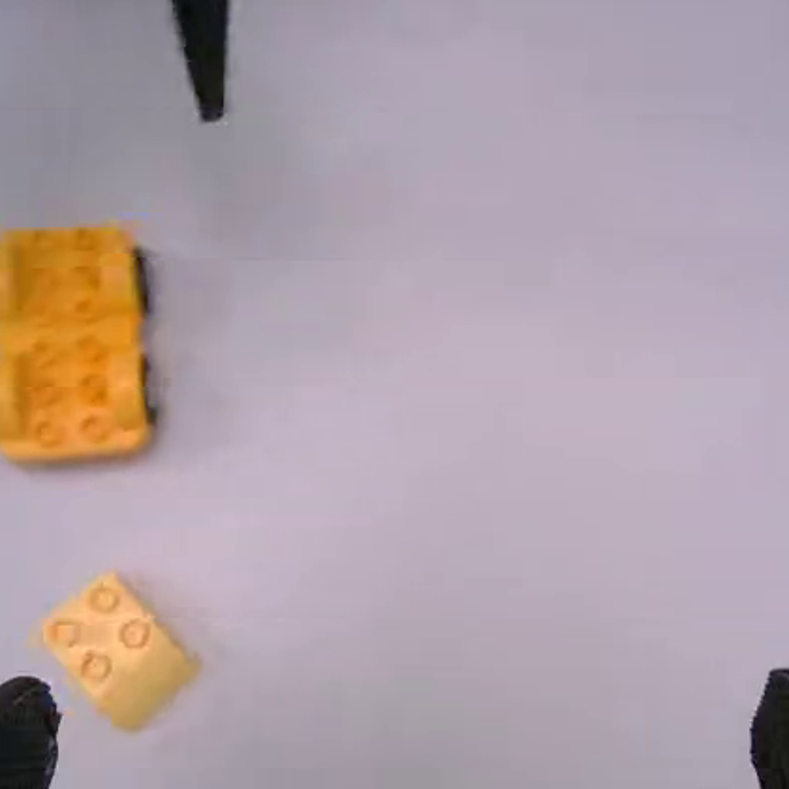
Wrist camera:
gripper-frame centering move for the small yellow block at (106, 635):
Left: 10.4 cm, down: 9.5 cm
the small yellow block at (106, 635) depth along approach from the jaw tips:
12.7 cm
